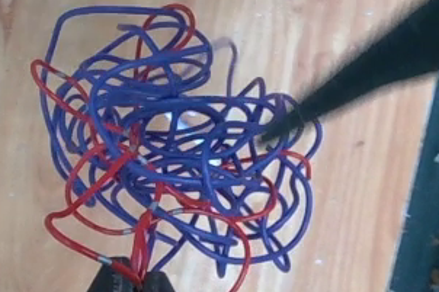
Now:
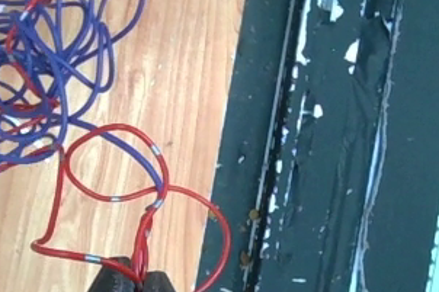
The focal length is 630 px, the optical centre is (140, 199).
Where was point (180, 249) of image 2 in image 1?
[368, 269]
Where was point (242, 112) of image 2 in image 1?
out of view
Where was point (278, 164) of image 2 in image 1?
out of view
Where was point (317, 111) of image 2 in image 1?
out of view
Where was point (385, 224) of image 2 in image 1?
out of view
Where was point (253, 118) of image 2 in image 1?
out of view
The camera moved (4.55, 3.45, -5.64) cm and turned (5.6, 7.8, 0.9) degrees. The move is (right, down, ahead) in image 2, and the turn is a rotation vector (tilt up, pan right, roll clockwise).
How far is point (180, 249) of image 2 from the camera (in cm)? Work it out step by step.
Same point in image 1: (368, 269)
Lens distortion: small
With the camera's turn undone = (368, 269) rotated by (-5.6, -7.8, -0.9) degrees = (279, 325)
Parallax in x = 279 - 180 = 99 px
Pixels from centre = 279 - 140 = 139 px
Depth = (focal length × move right - pixels from centre × move ahead) / parallax = (630 × 4.55 - 139 × (-5.64)) / 99 = (2866.5 - (-783.96)) / 99 = 3650.46 / 99 = 36.9 cm
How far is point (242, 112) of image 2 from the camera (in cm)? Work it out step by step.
Same point in image 1: out of view, so can't triangulate
Depth by eye ≈ 38.1 cm
